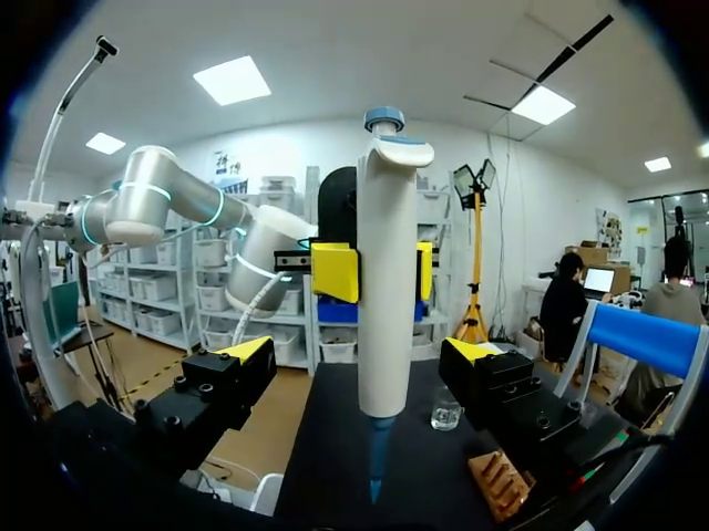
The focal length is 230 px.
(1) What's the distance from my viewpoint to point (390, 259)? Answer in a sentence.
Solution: The distance between the camera and point (390, 259) comes out to 0.08 meters.
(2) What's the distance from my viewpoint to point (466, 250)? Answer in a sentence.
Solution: The distance between the camera and point (466, 250) comes out to 2.36 meters.
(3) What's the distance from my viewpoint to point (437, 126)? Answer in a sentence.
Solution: The distance between the camera and point (437, 126) comes out to 2.32 meters.
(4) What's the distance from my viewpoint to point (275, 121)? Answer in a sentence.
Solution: The distance between the camera and point (275, 121) comes out to 2.28 meters.
